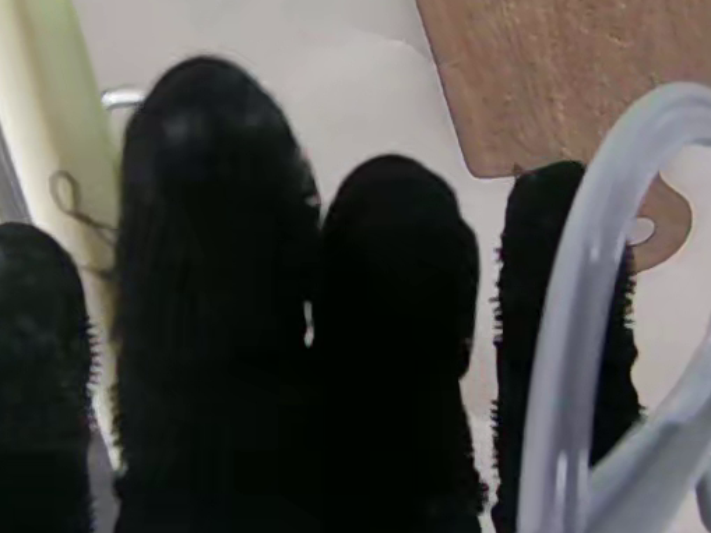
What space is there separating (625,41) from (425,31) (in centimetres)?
10.4

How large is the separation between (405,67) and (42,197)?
0.267 meters

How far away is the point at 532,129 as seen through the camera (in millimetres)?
372

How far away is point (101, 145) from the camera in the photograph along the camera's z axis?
4.71 inches

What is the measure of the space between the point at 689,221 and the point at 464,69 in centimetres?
14.8

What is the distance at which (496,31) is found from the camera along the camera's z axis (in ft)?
1.198

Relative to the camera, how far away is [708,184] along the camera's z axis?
1.304 ft

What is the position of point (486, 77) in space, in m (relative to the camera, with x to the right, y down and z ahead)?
(0.064, -0.092, 0.366)

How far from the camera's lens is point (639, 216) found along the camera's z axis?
392mm

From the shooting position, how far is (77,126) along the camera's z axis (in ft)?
0.384

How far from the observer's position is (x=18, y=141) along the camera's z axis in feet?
0.382

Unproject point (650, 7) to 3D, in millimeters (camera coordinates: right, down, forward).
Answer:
(150, -132, 378)

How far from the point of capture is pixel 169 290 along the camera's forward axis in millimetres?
90

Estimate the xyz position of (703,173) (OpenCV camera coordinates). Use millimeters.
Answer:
(185, -49, 396)

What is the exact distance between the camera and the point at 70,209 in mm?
118
